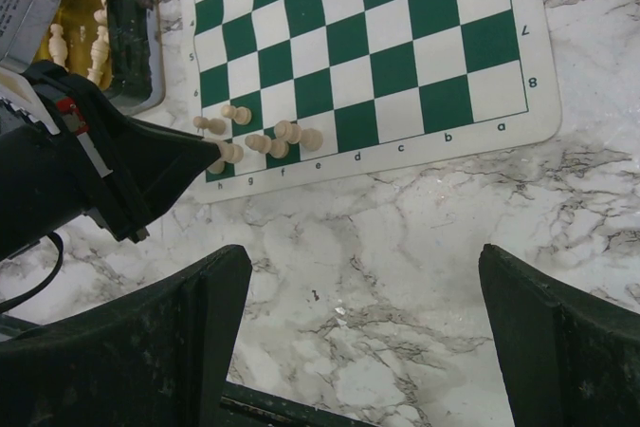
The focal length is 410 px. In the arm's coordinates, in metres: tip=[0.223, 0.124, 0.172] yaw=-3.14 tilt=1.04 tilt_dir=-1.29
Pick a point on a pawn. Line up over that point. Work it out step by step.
Pawn: at (233, 113)
Spot straight below the gripper: (466, 248)
Error right in the image: about -0.194 m
Error up in the image: about 0.117 m
Image right, in the arm's axes = (cos(yaw), sin(yaw)) = (cos(-3.14), sin(-3.14)) = (-1.000, -0.002)
Image up, in the arm's axes = (-sin(yaw), cos(yaw)) = (0.002, -1.000)
Move = error right * image right + error up * image up = -0.194 * (-1.000, -0.002) + 0.117 * (0.002, -1.000) = (0.194, -0.117) m
Target = tip + move = (0.223, 0.124) + (0.194, -0.117) = (0.417, 0.007) m
Length of the move = sqrt(0.194^2 + (-0.117)^2) = 0.227 m
Lined up already (within 0.02 m)? 0.227 >= 0.02, so no
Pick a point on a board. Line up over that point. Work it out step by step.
Board: at (398, 59)
Spot straight below the gripper: (466, 248)
Error right in the image: about -0.047 m
Error up in the image: about 0.145 m
Image right, in the arm's axes = (cos(yaw), sin(yaw)) = (cos(-3.14), sin(-3.14)) = (-1.000, -0.002)
Image up, in the arm's axes = (-sin(yaw), cos(yaw)) = (0.002, -1.000)
Move = error right * image right + error up * image up = -0.047 * (-1.000, -0.002) + 0.145 * (0.002, -1.000) = (0.047, -0.145) m
Target = tip + move = (0.223, 0.124) + (0.047, -0.145) = (0.270, -0.021) m
Length of the move = sqrt(0.047^2 + (-0.145)^2) = 0.152 m
Lined up already (within 0.02 m)? 0.152 >= 0.02, so no
